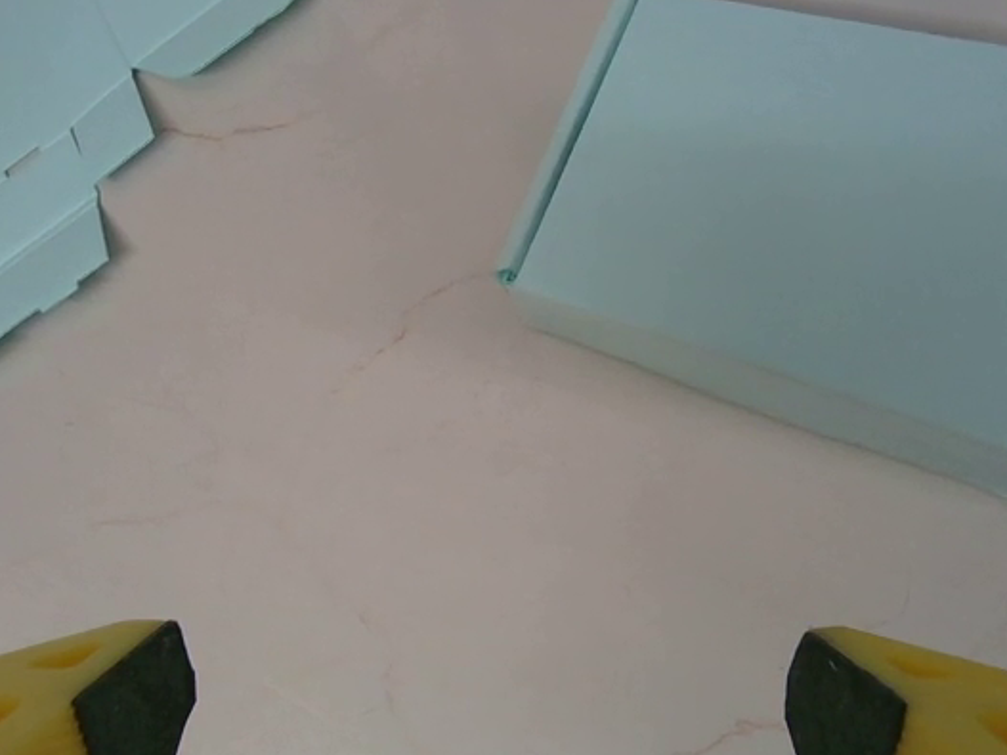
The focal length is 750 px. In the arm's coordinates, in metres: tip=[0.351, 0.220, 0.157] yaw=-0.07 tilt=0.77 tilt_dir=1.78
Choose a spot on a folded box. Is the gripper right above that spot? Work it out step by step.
Folded box: at (826, 239)
Where the gripper would land: (607, 621)
Error right in the picture ≈ 0.064 m
Error up in the picture ≈ 0.097 m
Picture right, in the arm's axes = (cos(yaw), sin(yaw)) = (cos(-0.07), sin(-0.07)) = (0.998, -0.070)
Picture up, in the arm's axes = (-sin(yaw), cos(yaw)) = (0.070, 0.998)
Move = error right × picture right + error up × picture up = 0.064 × (0.998, -0.070) + 0.097 × (0.070, 0.998) = (0.071, 0.092) m
New position = tip + move = (0.351, 0.220) + (0.071, 0.092) = (0.422, 0.312) m
Length of the move = √(0.071² + 0.092²) = 0.116 m
Lined up (within 0.02 m)? 0.116 ≥ 0.02, so no
